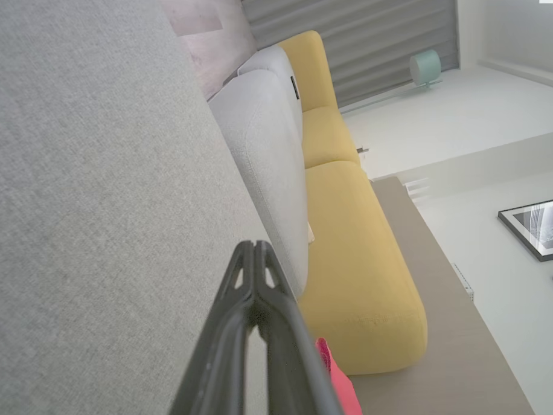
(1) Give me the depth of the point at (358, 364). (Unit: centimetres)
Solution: The depth is 96 centimetres.
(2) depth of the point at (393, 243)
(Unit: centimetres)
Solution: It's roughly 116 centimetres from the lens.
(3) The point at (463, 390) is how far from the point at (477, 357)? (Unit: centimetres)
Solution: About 13 centimetres.
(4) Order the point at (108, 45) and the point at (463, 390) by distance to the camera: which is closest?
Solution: The point at (108, 45) is the nearer one.
